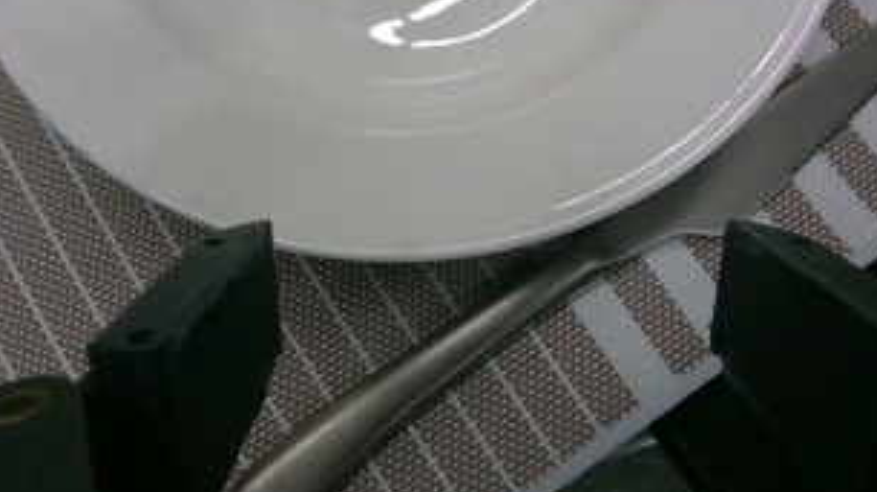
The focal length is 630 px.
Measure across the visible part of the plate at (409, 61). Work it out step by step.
Actual size ≈ 16.9 cm
Opposite edges: (4, 64), (789, 64)
Size in pixels = 789 - 4 = 785 px
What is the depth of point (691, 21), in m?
0.145
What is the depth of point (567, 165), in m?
0.131
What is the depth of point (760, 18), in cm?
13.9
